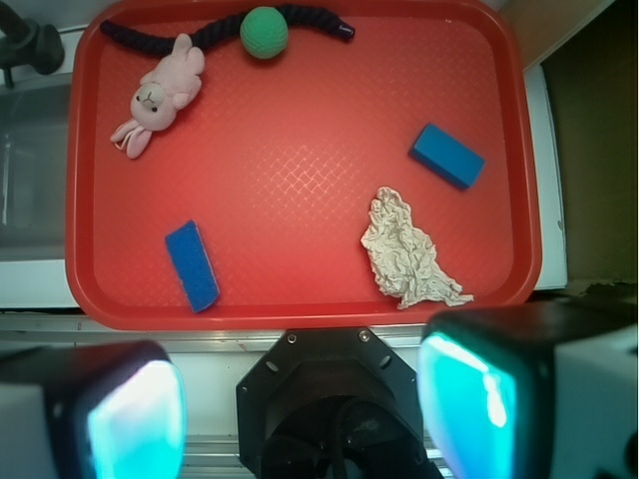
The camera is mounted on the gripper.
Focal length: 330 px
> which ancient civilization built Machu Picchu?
Machu Picchu was actually built by the Inca in the 15th century, so it's not quite ancient.
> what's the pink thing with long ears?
a plush bunny
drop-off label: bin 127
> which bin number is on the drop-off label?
The drop-off label says bin 127.
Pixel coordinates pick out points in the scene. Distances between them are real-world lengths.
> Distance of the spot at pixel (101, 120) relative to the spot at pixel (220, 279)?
19.1 cm
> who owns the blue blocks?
can't tell from the photo
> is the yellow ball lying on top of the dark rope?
The ball by the dark rope is green, not yellow.
